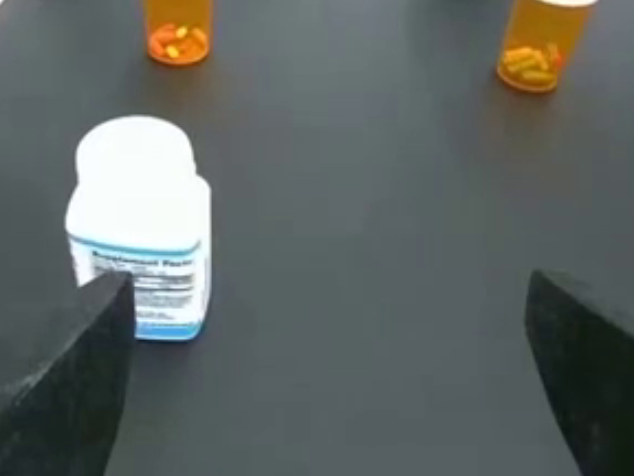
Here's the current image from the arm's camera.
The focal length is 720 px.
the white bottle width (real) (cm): 5.0
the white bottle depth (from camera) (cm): 24.3
